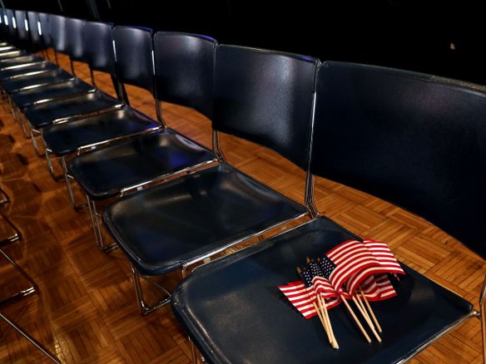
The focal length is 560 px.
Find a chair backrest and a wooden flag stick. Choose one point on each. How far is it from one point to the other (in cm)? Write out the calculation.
Chair backrest: pixel (424, 145), depth ≈ 94.9 cm
Wooden flag stick: pixel (327, 321), depth ≈ 89.4 cm
Offset across the image ≈ 33.2 cm
Depth offset = 94.9 - 89.4 = 5.5 cm
Distance = sqrt(offset across the image^2 + depth offset^2) = sqrt(33.2^2 + 5.5^2) = 33.7 cm
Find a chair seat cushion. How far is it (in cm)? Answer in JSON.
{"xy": [292, 342], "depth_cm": 87.8}
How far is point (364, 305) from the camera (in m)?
0.938
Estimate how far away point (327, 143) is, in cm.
111.0
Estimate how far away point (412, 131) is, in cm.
96.0
